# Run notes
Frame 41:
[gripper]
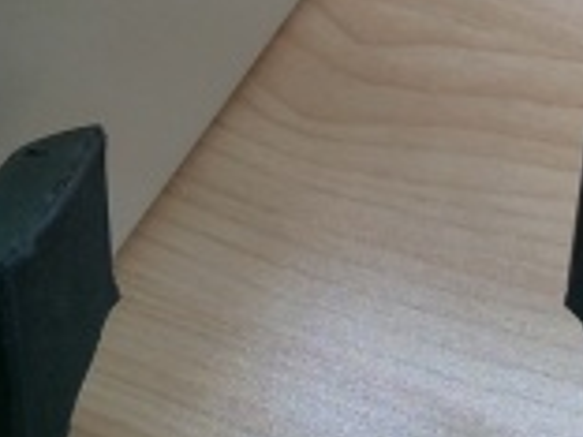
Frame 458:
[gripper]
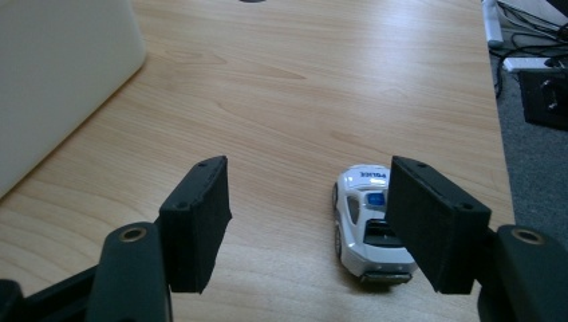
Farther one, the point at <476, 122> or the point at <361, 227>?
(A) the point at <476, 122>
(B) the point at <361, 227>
A
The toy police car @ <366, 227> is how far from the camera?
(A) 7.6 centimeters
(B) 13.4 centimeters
B
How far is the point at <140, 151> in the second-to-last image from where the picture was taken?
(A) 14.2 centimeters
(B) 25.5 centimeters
A
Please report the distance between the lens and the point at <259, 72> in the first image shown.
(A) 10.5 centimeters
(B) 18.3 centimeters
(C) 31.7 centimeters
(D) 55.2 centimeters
B
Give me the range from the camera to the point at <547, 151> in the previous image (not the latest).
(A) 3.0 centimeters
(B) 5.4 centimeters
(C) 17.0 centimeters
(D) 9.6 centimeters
C
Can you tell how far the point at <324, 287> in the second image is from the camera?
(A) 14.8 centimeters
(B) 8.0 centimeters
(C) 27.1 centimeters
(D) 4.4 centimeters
A
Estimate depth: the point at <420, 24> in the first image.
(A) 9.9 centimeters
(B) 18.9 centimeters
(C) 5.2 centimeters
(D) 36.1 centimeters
B
